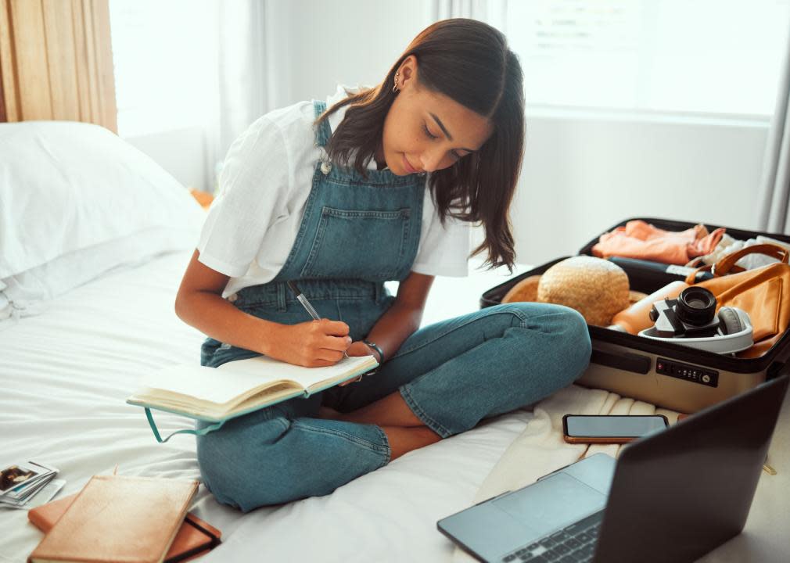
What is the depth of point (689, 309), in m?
1.409
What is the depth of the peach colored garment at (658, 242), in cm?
197.0
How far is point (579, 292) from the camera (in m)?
1.557
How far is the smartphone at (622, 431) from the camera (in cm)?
126.0
